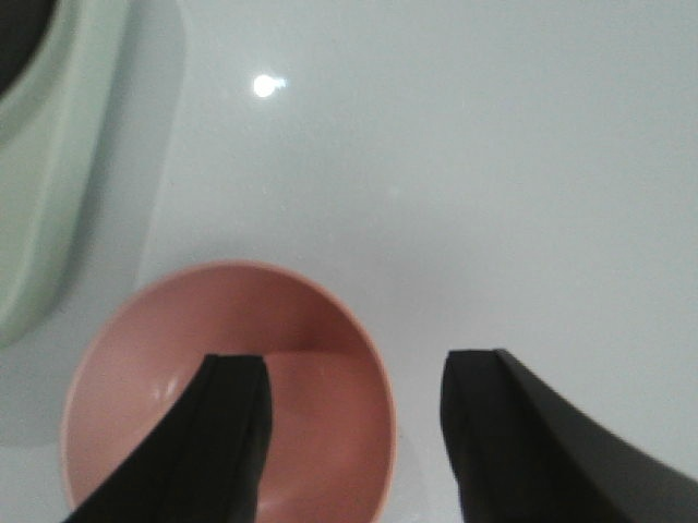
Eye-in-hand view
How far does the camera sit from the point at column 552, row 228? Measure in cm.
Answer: 28.2 cm
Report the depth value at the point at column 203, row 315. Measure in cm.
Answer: 24.2 cm
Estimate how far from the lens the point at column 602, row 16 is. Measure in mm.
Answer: 307 mm
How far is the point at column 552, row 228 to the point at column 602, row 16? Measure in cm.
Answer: 12.9 cm
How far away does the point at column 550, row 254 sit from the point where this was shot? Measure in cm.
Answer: 27.9 cm
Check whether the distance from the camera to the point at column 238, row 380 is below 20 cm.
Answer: yes
